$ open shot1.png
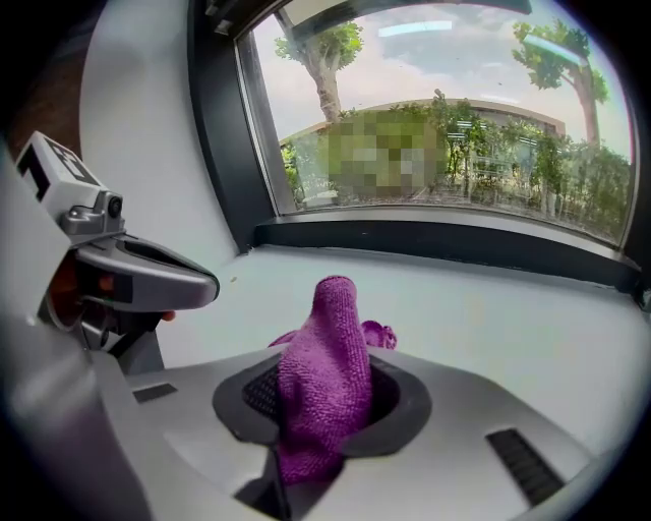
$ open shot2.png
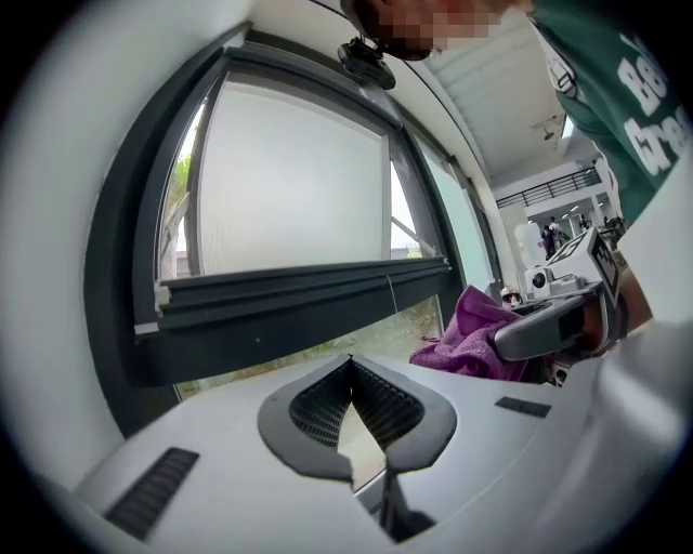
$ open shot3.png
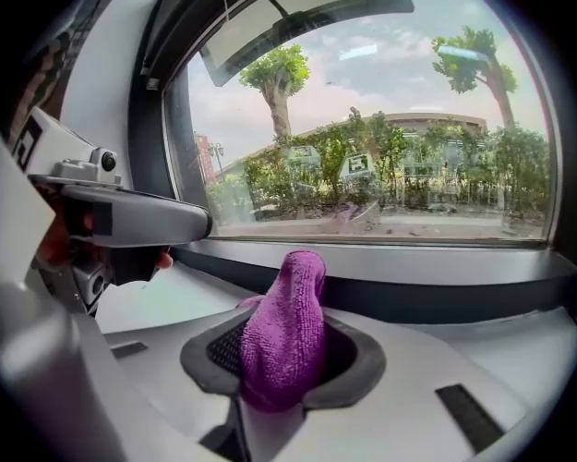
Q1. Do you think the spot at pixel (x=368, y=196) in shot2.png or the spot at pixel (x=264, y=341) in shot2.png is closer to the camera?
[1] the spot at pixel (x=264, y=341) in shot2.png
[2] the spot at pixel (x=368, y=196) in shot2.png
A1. 1

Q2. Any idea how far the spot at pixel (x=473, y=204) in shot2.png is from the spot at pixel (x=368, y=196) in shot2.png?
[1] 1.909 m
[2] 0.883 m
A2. 1

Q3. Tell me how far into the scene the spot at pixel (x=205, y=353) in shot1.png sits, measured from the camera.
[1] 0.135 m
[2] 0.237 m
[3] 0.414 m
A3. 1

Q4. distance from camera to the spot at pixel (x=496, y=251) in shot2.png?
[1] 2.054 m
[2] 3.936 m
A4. 1

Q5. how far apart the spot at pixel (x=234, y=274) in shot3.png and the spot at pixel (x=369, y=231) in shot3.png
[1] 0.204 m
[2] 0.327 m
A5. 1

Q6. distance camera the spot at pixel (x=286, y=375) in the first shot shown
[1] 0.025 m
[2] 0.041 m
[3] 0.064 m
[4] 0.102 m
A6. 3

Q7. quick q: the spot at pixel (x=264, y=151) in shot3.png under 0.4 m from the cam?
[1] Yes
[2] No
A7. 1

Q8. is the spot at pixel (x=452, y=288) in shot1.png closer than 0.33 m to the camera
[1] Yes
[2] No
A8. 1

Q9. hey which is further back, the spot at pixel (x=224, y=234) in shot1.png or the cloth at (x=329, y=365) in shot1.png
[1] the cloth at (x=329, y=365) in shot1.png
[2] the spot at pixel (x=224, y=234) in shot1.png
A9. 2

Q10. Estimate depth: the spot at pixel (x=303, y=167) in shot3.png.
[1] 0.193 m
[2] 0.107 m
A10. 1

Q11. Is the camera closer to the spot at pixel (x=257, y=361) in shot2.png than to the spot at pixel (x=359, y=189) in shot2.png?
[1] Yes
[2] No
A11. 1

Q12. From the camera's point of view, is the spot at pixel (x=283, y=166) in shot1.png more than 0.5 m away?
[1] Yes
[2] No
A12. 2

